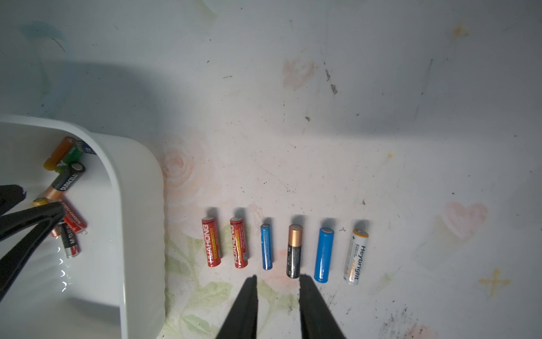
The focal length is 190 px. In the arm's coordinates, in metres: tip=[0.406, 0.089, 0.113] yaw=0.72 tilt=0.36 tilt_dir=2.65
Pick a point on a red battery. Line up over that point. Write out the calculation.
Red battery: pixel (236, 221)
Where the gripper would land: (285, 213)
Error right in the image ≈ -0.048 m
Error up in the image ≈ -0.006 m
Image right, in the arm's axes = (cos(yaw), sin(yaw)) = (cos(0.72), sin(0.72)) = (0.752, 0.659)
Image up, in the arm's axes = (-sin(yaw), cos(yaw)) = (-0.659, 0.752)
Move = error right * image right + error up * image up = -0.048 * (0.752, 0.659) + (-0.006) * (-0.659, 0.752) = (-0.032, -0.036) m
Goal = tip + move = (0.406, 0.089) + (-0.032, -0.036) = (0.374, 0.053) m
Length of the move = sqrt((-0.032)^2 + (-0.036)^2) = 0.048 m
Lined up before moving (within 0.02 m)? 0.048 >= 0.02, so no
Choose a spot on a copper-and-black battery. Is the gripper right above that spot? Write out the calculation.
Copper-and-black battery: pixel (296, 228)
Where the gripper would land: (285, 213)
Error right in the image ≈ 0.011 m
Error up in the image ≈ -0.010 m
Image right, in the arm's axes = (cos(yaw), sin(yaw)) = (cos(0.72), sin(0.72)) = (0.752, 0.659)
Image up, in the arm's axes = (-sin(yaw), cos(yaw)) = (-0.659, 0.752)
Move = error right * image right + error up * image up = 0.011 * (0.752, 0.659) + (-0.010) * (-0.659, 0.752) = (0.015, 0.000) m
Goal = tip + move = (0.406, 0.089) + (0.015, 0.000) = (0.421, 0.089) m
Length of the move = sqrt(0.015^2 + 0.000^2) = 0.015 m
Lined up (within 0.02 m)? 0.015 < 0.02, so yes
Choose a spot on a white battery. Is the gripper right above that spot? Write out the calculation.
White battery: pixel (360, 237)
Where the gripper would land: (285, 213)
Error right in the image ≈ 0.070 m
Error up in the image ≈ -0.013 m
Image right, in the arm's axes = (cos(yaw), sin(yaw)) = (cos(0.72), sin(0.72)) = (0.752, 0.659)
Image up, in the arm's axes = (-sin(yaw), cos(yaw)) = (-0.659, 0.752)
Move = error right * image right + error up * image up = 0.070 * (0.752, 0.659) + (-0.013) * (-0.659, 0.752) = (0.061, 0.036) m
Goal = tip + move = (0.406, 0.089) + (0.061, 0.036) = (0.467, 0.125) m
Length of the move = sqrt(0.061^2 + 0.036^2) = 0.071 m
Lined up (within 0.02 m)? 0.071 >= 0.02, so no
